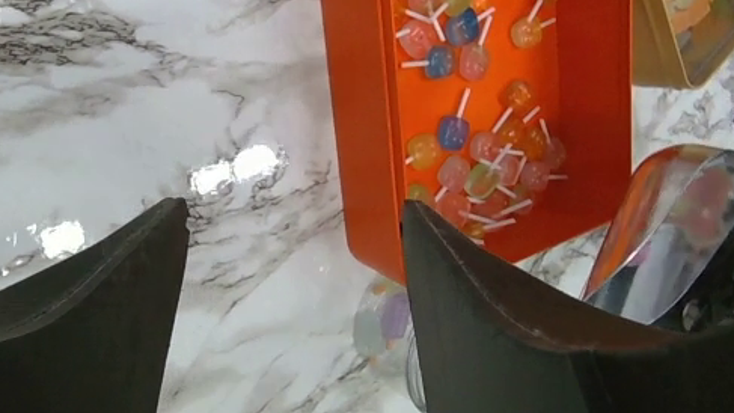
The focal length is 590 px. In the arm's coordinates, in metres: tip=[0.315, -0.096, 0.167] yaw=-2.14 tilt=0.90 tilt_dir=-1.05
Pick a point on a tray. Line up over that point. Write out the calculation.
Tray: at (359, 118)
Where the gripper would land: (147, 150)
Gap right in the picture ≈ 0.103 m
Gap up in the picture ≈ 0.013 m
Picture right, in the arm's axes = (cos(yaw), sin(yaw)) = (cos(-2.14), sin(-2.14)) = (-0.539, -0.842)
Picture up, in the arm's axes = (-sin(yaw), cos(yaw)) = (0.842, -0.539)
Move = gap right × picture right + gap up × picture up = 0.103 × (-0.539, -0.842) + 0.013 × (0.842, -0.539) = (-0.045, -0.094) m
Target = tip + move = (0.315, -0.096) + (-0.045, -0.094) = (0.270, -0.190) m
Distance to move = √((-0.045)² + (-0.094)²) = 0.104 m
Lined up to begin with (within 0.02 m)? 0.104 ≥ 0.02, so no
